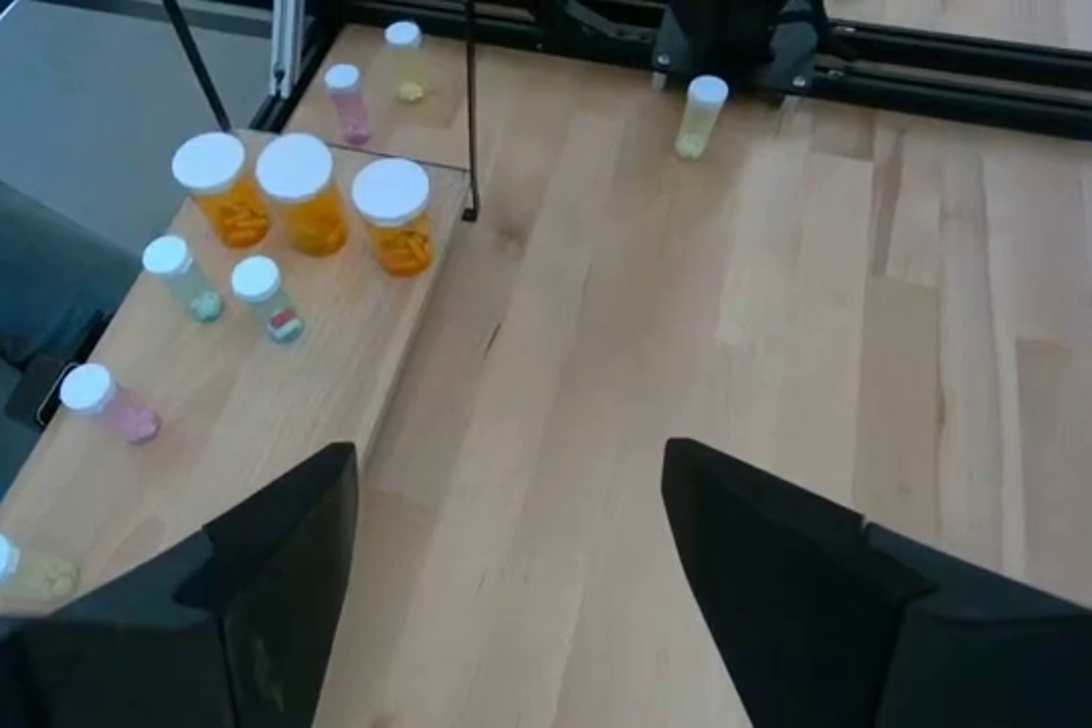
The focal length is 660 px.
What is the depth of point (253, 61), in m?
1.839
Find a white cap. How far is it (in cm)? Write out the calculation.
Location: (391, 183)
Edges: (352, 192), (427, 192)
Span in pixels = 427 − 352 = 75 px
True span ≈ 4.4 cm
Depth = focal length × true span / span in pixels = 660 × 4.4 / 75 = 38.7 cm
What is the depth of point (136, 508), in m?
0.375
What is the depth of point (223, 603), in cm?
5.8
